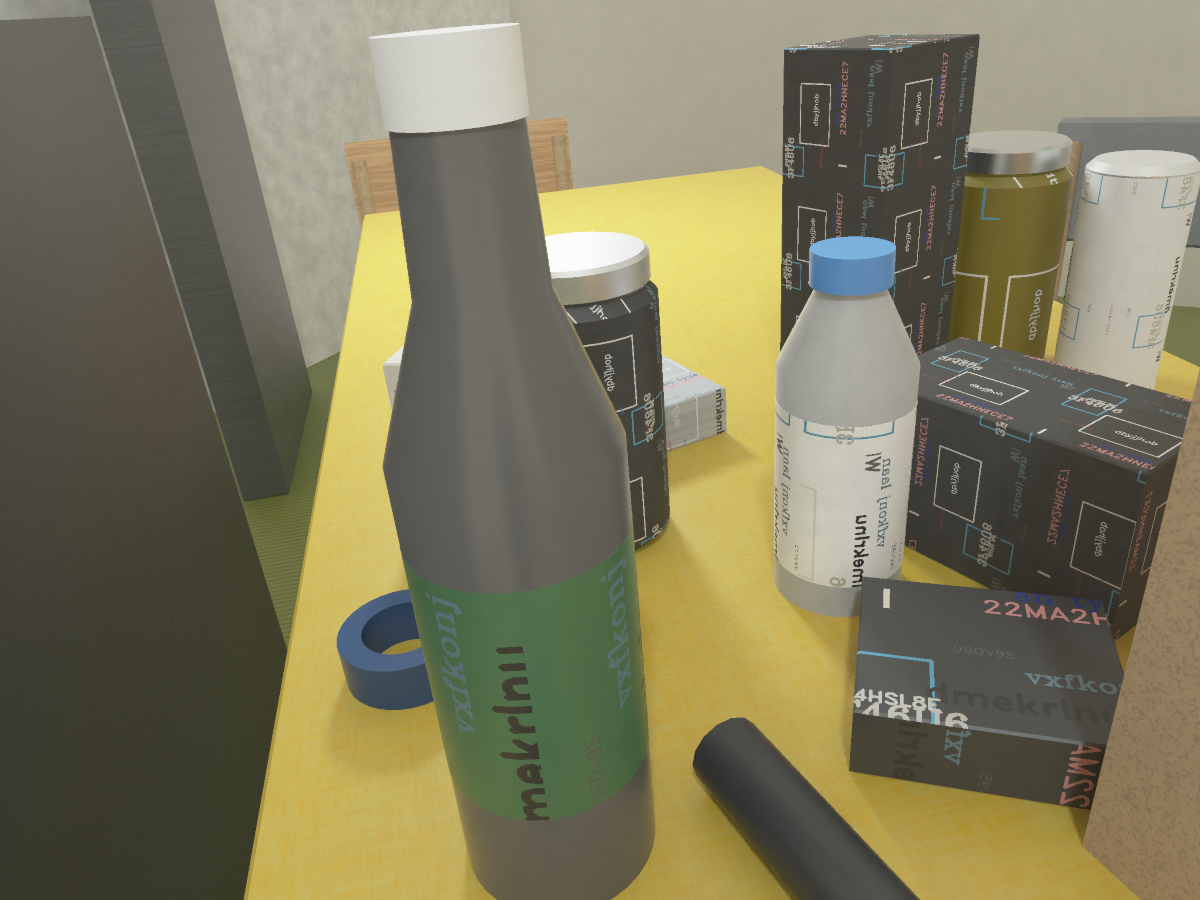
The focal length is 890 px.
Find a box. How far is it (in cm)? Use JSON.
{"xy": [879, 164], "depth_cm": 45.0}
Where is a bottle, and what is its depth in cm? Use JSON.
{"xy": [510, 491], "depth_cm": 19.4}
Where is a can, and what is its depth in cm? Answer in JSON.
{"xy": [1126, 262], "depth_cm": 46.4}
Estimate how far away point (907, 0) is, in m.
2.90
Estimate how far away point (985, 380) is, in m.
0.38
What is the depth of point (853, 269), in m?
0.31
